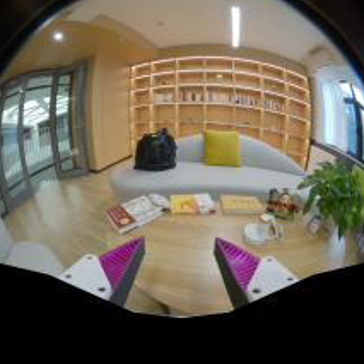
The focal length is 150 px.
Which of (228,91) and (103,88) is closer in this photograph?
(103,88)

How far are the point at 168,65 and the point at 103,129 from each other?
72.41 inches

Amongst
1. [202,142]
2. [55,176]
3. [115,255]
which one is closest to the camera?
[115,255]

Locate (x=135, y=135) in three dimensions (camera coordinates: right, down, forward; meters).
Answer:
(-1.044, -1.047, 3.170)

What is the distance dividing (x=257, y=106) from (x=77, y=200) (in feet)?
10.594

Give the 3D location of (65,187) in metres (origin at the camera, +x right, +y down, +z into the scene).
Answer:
(-1.882, 0.082, 1.870)

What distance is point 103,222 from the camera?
124.6cm

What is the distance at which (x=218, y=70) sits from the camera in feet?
6.939

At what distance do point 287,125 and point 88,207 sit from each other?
347.1 centimetres

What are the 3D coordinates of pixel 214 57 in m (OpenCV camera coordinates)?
(0.608, -2.325, 1.981)

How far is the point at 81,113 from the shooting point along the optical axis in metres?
1.794

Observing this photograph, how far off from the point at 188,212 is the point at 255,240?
30.6cm

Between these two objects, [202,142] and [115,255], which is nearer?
[115,255]

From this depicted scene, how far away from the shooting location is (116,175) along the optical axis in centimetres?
121.2

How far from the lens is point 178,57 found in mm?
2119

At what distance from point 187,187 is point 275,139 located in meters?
2.516

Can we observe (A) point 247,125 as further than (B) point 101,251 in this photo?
Yes

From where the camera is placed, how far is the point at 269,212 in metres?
0.624

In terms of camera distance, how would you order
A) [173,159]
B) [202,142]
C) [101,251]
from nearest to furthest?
[101,251] → [173,159] → [202,142]

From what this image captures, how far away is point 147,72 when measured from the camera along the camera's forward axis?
2.472 meters

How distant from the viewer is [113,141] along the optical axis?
256.6 cm

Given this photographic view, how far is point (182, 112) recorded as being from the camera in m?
2.825

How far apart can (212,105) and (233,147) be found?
5.346 ft
